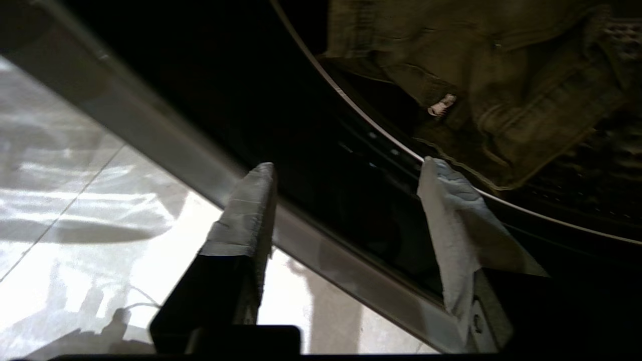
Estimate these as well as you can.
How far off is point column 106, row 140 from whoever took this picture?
About 60.2 centimeters
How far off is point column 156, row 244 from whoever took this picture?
About 58.7 centimeters
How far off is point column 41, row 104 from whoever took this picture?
About 59.6 centimeters
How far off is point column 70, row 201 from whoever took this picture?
About 57.8 centimeters
